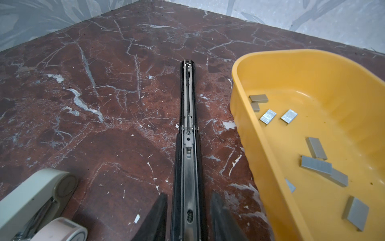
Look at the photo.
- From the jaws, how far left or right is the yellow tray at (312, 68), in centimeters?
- 18.9 cm to the right.
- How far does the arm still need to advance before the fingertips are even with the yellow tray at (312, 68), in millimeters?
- 149 mm.
